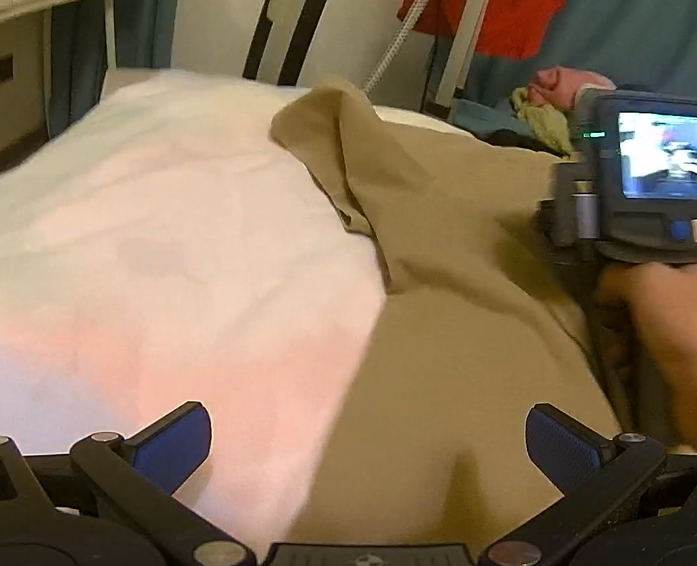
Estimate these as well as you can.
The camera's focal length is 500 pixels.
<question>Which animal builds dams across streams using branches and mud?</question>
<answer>The beaver builds dams from branches and mud.</answer>
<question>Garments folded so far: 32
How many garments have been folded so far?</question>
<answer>32 garments</answer>
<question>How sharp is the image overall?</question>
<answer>It is somewhat soft and blurry, especially toward the background.</answer>
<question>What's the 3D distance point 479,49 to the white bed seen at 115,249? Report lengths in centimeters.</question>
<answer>The straight-line distance between point 479,49 and the white bed seen at 115,249 is 107.3 centimeters.</answer>
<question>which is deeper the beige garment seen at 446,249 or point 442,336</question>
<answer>Of the beige garment seen at 446,249 and point 442,336, the one with the larger depth is the beige garment seen at 446,249.</answer>
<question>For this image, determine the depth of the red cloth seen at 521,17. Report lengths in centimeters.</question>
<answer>The red cloth seen at 521,17 is at a depth of 99.9 centimeters.</answer>
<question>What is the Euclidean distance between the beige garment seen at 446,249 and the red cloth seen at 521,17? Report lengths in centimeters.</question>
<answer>Taking depth into account, the beige garment seen at 446,249 and the red cloth seen at 521,17 are 95.8 centimeters apart.</answer>
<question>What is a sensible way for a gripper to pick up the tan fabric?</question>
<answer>Pinch a raised fold or a loose edge and lift it slowly so it doesn't snag or drag the sheet.</answer>
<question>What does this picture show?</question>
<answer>A gripper with two blue-padded fingers faces a bed with a pale sheet and a tan cloth on it, while a hand at the right holds a dark device with a lit screen.</answer>
